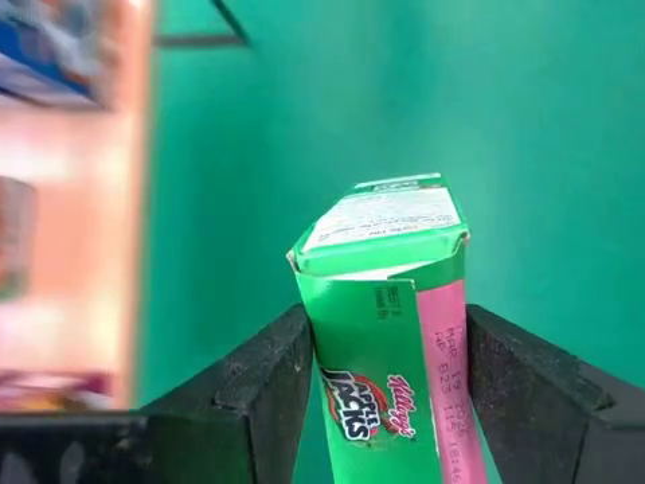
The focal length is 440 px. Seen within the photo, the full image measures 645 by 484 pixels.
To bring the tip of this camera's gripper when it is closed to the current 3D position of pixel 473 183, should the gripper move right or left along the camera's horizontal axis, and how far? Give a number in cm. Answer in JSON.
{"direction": "right", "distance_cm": 11.6}

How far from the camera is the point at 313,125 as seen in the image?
1.318ft

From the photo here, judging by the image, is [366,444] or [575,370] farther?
[366,444]

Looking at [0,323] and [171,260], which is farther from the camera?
[171,260]

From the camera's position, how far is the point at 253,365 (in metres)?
0.073

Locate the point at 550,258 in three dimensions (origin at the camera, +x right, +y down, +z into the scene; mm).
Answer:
(194, 14, 359)

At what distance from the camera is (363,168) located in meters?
0.391

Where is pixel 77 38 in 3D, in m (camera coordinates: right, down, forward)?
(-0.130, -0.108, 0.239)

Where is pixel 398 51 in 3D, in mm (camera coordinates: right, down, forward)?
(69, -172, 391)

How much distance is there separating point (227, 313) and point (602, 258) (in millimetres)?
332

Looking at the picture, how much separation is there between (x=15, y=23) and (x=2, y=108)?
106 millimetres

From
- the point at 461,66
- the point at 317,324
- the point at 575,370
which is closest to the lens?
the point at 575,370

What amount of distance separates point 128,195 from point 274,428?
0.232 m

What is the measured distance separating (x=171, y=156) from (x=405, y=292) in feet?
1.244

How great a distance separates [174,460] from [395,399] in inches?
2.96

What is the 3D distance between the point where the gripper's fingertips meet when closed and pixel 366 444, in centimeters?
3.3

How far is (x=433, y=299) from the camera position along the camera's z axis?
0.316 ft

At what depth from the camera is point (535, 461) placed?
6.9cm

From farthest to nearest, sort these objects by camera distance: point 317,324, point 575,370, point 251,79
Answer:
1. point 251,79
2. point 317,324
3. point 575,370

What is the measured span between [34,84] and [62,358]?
15.9 centimetres

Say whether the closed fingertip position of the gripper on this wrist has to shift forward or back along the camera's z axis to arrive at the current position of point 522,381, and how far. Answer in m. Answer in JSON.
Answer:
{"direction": "back", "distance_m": 0.036}

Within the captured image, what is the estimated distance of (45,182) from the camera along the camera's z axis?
27.8 cm

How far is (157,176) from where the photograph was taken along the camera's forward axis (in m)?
0.426

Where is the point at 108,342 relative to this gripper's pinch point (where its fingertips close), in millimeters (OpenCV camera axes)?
(-146, 40, 160)

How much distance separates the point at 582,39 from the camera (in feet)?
1.192

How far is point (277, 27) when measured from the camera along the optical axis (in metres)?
0.412
